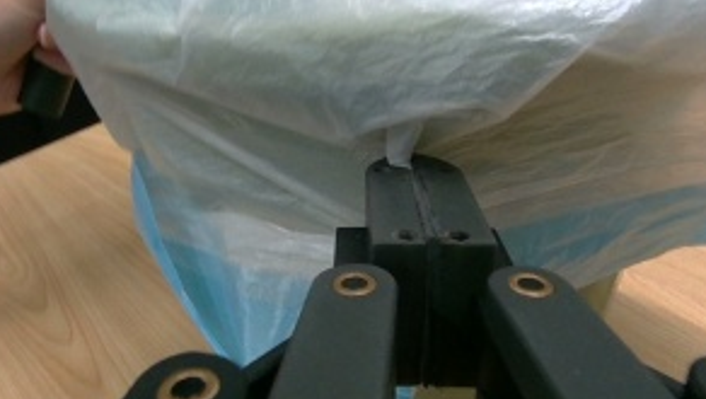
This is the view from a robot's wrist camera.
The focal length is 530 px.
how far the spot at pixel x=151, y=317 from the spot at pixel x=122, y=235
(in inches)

3.6 inches.

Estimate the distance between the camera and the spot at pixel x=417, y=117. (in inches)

4.0 inches.

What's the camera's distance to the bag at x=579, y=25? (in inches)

3.4 inches.

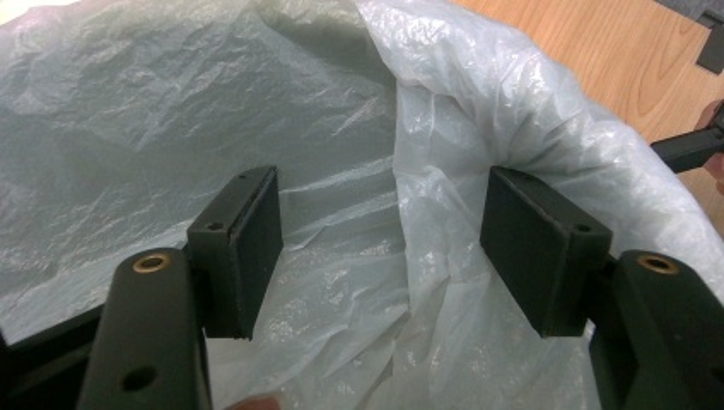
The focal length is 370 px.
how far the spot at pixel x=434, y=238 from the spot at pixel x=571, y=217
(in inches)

1.8 inches.

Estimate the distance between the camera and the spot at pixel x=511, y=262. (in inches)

3.7 inches.

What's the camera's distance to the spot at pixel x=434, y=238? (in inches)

4.6 inches.

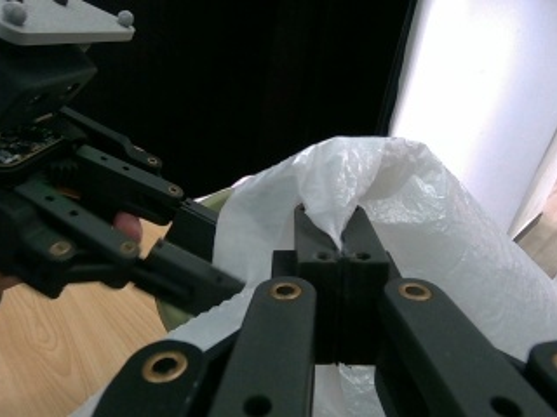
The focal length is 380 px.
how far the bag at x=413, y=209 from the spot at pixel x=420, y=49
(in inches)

73.2 inches.

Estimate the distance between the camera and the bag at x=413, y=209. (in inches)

6.1 inches.

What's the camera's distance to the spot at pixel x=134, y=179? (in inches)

7.1 inches.

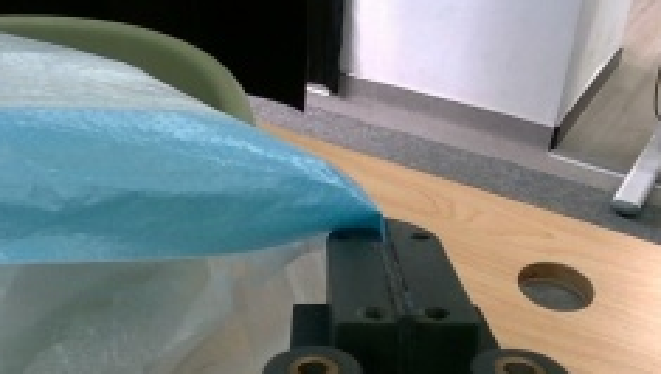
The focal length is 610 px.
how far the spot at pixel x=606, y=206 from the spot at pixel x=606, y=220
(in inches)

2.8 inches.

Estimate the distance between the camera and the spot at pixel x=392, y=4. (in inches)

74.6 inches.

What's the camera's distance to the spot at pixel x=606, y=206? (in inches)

62.9 inches.

